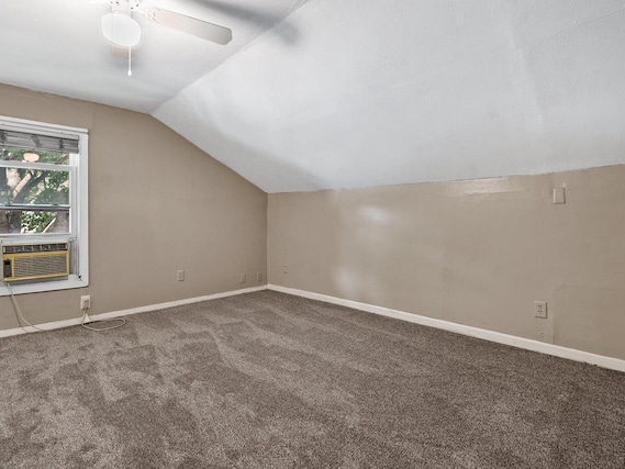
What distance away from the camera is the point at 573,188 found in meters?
2.68

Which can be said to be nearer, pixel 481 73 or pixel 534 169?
pixel 481 73

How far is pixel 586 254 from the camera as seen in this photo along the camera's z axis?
8.62ft

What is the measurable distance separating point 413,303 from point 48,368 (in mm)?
3134

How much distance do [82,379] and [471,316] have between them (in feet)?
10.2

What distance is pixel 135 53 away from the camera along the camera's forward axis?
2460mm

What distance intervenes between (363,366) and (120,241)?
9.20 feet

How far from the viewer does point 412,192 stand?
361 centimetres

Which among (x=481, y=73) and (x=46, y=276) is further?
(x=46, y=276)

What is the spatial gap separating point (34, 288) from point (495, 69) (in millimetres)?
4032

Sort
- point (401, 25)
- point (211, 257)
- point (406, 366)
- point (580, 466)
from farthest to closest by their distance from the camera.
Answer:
point (211, 257) → point (406, 366) → point (401, 25) → point (580, 466)

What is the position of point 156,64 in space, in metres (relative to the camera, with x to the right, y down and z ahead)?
(-1.20, -1.31, 2.65)

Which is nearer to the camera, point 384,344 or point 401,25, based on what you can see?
point 401,25

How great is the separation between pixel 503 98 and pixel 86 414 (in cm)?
306

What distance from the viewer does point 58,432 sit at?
5.52ft

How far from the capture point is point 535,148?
2.60 metres

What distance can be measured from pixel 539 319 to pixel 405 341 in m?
1.04

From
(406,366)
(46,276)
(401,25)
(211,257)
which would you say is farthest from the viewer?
(211,257)

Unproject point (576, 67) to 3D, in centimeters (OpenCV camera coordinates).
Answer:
(138, -88, 191)

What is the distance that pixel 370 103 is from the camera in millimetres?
2668

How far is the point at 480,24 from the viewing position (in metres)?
1.83

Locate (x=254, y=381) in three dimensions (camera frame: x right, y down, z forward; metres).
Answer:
(-0.38, 0.95, 2.25)

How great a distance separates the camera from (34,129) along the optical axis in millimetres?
3102
